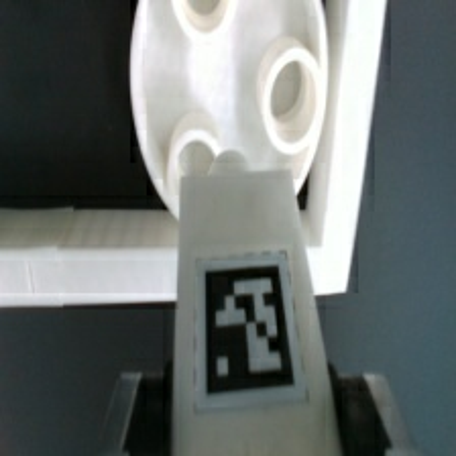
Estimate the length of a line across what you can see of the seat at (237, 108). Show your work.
True span ≈ 10.2 cm
Edge pixels: (133, 108), (324, 108)
Span in the image = 324 − 133 = 191 px
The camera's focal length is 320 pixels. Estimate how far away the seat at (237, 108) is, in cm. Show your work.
Distance from the camera = focal length × true span ÷ span in the image = 320 × 10.2 ÷ 191 = 17.1 cm
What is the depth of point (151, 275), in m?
0.184
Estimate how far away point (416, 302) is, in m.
0.251
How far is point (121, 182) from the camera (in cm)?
20.0
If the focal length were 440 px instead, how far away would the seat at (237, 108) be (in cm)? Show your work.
Distance from the camera = focal length × true span ÷ span in the image = 440 × 10.2 ÷ 191 = 23.5 cm
